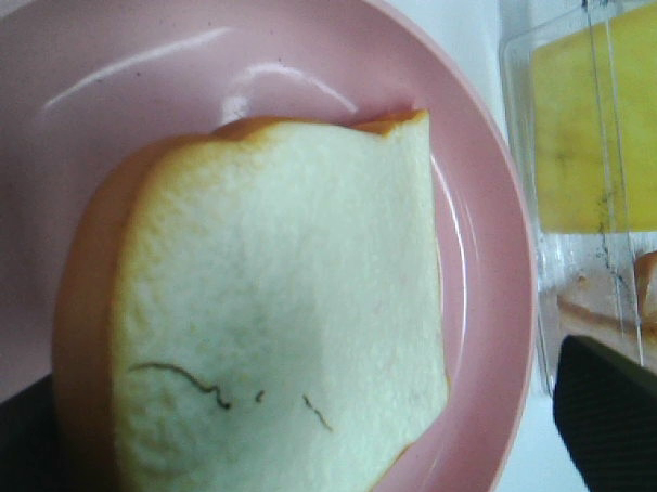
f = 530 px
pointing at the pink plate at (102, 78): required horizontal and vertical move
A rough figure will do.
Left 0.06 meters, up 0.06 meters
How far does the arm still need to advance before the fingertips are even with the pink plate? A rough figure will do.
0.04 meters
